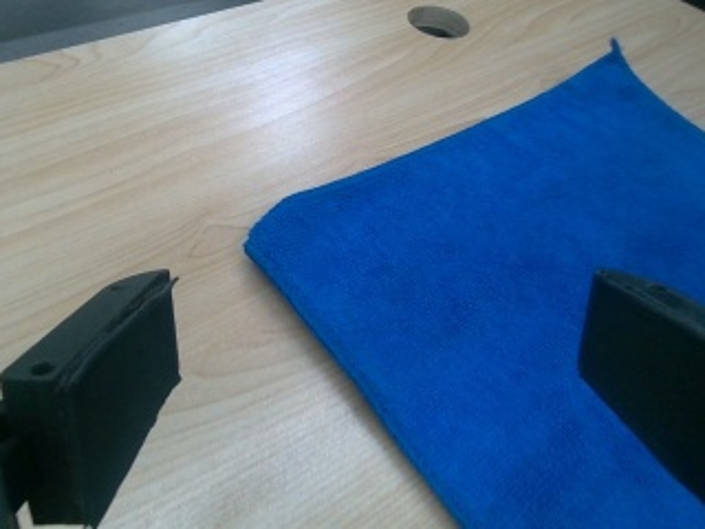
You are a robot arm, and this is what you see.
Along the camera's viewing axis, the surface at x=223, y=89 is 28.6 cm out.
From where the picture was taken, the surface at x=492, y=148 is about 28.6 cm away.
distance from the surface at x=313, y=256 to the cloth at x=521, y=221 is roughly 11.3 cm
